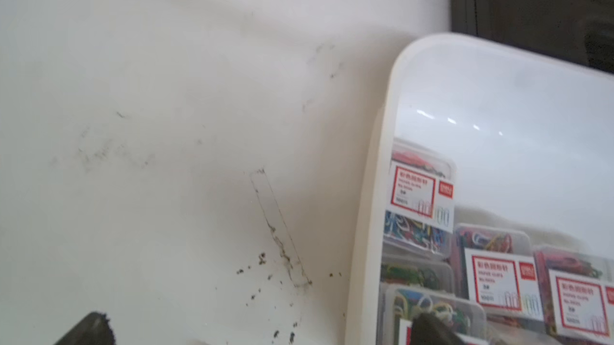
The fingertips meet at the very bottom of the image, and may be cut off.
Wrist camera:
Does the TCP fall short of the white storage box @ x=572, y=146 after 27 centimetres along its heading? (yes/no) no
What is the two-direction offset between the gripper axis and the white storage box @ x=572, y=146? right by 25.0 centimetres, down by 2.8 centimetres
